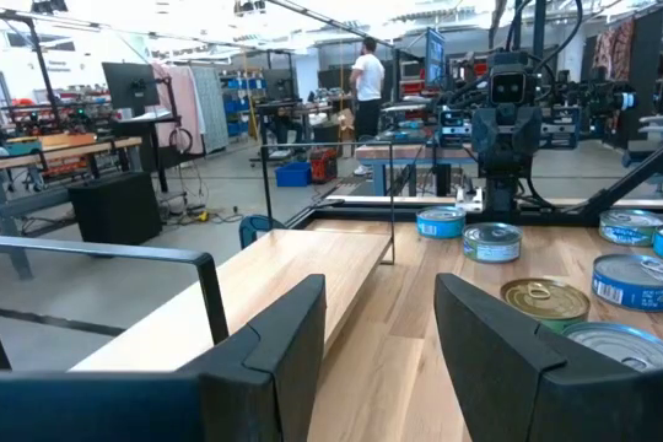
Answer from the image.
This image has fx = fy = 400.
Query: What's the approach-axis offset to the blue-labelled tuna tin @ (636,281) from the fingertips?
Result: 28.2 centimeters in the pointing direction.
Query: Looking at the image, is the blue-labelled tuna tin @ (636,281) situated on the gripper's left or right?
Result: Easy: right.
